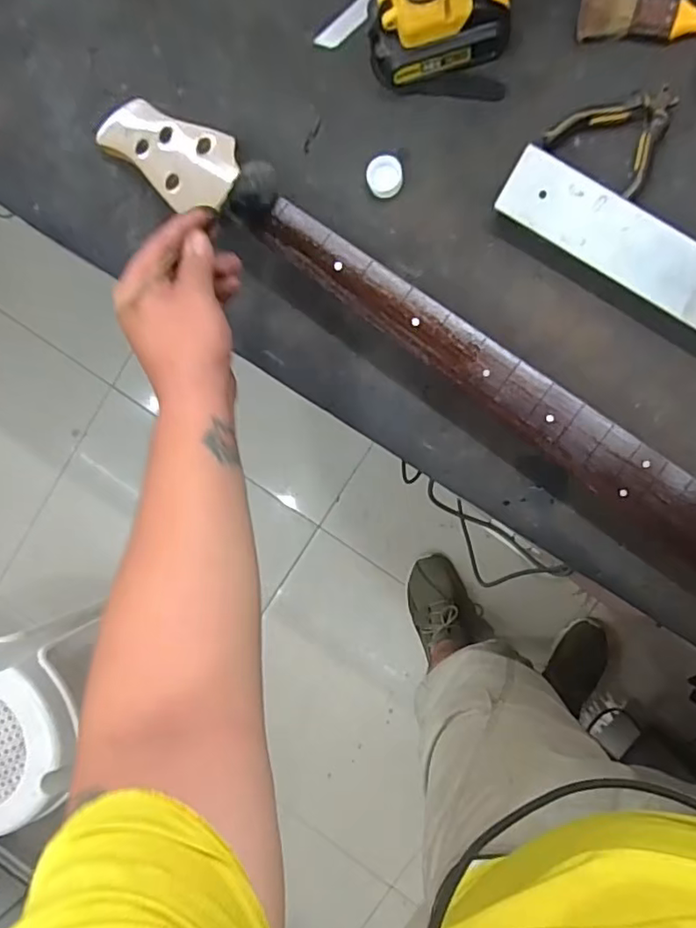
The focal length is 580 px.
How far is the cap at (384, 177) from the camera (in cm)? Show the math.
Opposite edges: (384, 153), (384, 200)
Real size ≈ 4.1 cm
Size in the image = 200 - 153 = 47 px
Depth = focal length × real size / size in the image = 580 × 4.1 / 47 = 50.6 cm
